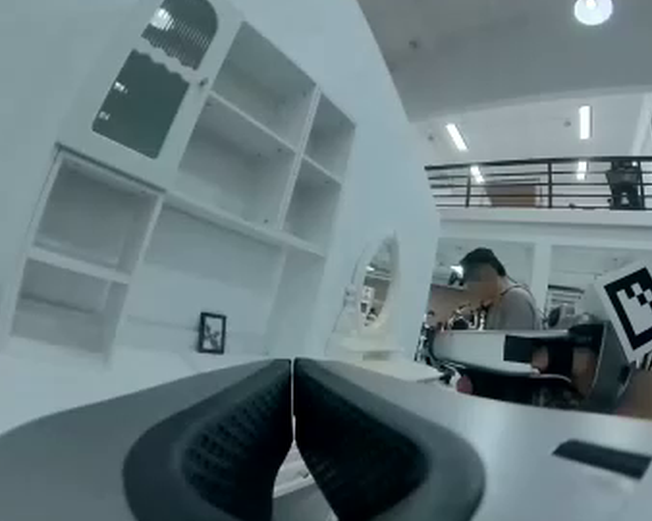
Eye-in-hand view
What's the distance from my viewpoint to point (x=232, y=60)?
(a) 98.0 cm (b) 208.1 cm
(a)
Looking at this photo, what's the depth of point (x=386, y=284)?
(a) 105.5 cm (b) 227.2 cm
(b)
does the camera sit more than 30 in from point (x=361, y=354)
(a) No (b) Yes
(b)
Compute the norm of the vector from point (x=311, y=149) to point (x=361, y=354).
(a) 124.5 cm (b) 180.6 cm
(a)
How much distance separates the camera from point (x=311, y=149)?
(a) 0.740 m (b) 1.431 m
(b)
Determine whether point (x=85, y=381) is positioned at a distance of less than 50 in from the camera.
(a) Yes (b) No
(a)
